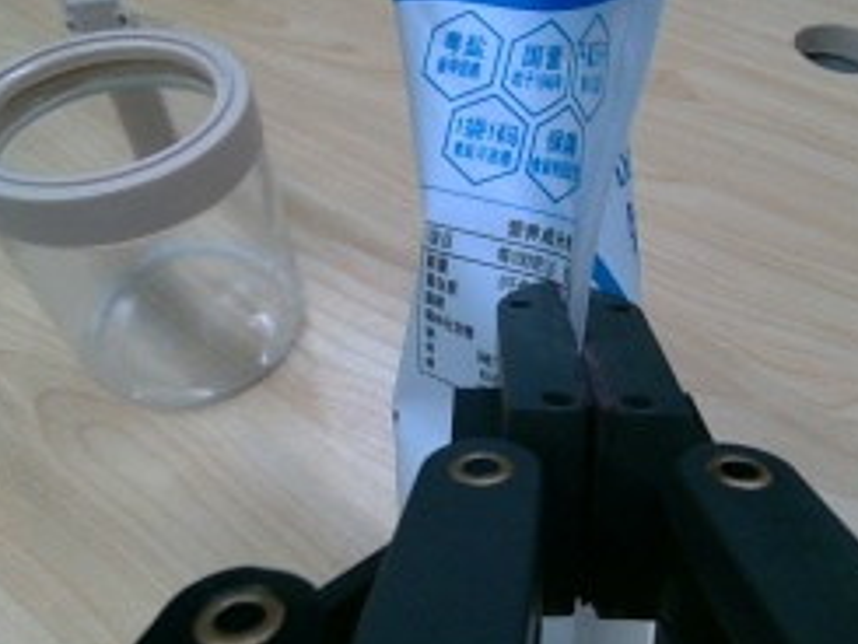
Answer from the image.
Where along the depth axis is the jar, counting from the camera (cm)? ~24 cm
Measure the width of the jar from the image. [cm] ~7 cm
how big is the jar lengthwise
[cm] ~11 cm
